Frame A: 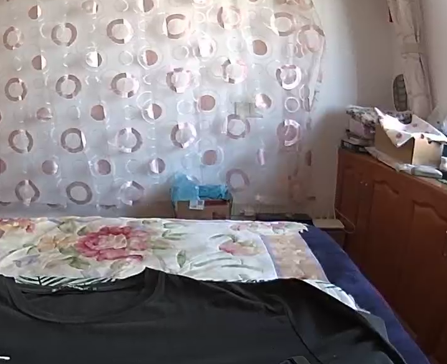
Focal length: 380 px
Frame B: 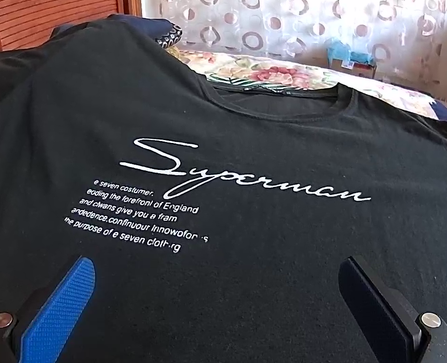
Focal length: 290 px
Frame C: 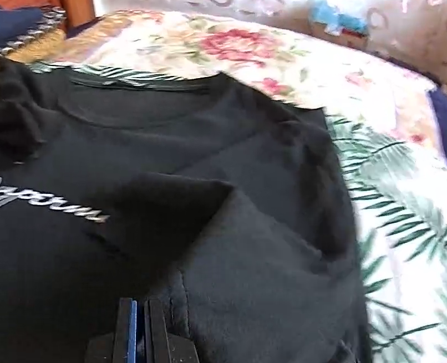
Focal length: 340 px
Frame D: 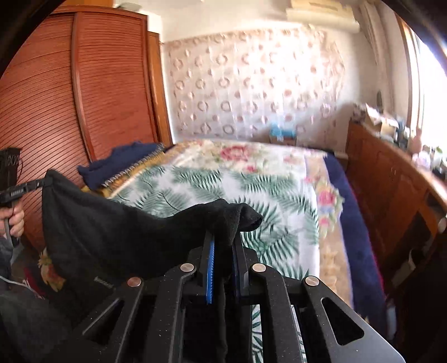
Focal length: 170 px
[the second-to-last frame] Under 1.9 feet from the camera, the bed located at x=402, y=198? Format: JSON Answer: {"answer": true}
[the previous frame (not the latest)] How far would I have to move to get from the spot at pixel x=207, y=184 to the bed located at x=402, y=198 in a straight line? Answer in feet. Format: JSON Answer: {"answer_ft": 0.6}
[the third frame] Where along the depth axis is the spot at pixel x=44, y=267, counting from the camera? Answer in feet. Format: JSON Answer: {"answer_ft": 0.6}
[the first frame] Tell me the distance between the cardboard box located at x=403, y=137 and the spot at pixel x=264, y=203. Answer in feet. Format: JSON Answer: {"answer_ft": 3.0}
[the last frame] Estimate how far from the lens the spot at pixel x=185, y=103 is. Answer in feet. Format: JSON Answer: {"answer_ft": 7.1}
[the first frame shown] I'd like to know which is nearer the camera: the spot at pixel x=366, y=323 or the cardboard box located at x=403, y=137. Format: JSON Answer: {"answer": "spot at pixel x=366, y=323"}
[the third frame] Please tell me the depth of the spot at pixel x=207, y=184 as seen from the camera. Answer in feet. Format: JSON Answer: {"answer_ft": 0.7}
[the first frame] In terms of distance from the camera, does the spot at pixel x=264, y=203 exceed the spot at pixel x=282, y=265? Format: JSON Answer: {"answer": true}
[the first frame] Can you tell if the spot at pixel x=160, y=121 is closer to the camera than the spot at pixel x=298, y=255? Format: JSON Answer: {"answer": false}
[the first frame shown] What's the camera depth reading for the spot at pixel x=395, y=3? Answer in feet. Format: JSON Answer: {"answer_ft": 6.0}
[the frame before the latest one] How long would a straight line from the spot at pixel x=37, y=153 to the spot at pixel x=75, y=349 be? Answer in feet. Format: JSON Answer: {"answer_ft": 0.6}
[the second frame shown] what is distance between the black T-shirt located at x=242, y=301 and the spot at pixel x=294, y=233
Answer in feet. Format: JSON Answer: {"answer_ft": 0.2}
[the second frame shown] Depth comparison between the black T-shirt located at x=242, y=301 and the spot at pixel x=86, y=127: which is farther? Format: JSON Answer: {"answer": "spot at pixel x=86, y=127"}
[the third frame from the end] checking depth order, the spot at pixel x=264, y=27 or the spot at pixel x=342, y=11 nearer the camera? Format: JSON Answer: {"answer": "spot at pixel x=342, y=11"}
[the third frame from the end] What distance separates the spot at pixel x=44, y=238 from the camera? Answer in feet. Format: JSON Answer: {"answer_ft": 0.6}
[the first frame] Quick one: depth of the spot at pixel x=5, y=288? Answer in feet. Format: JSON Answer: {"answer_ft": 1.2}
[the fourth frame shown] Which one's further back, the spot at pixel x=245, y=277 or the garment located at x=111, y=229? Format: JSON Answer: {"answer": "garment located at x=111, y=229"}
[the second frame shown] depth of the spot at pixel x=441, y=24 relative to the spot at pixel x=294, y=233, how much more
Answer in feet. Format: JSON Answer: {"answer_ft": 3.6}
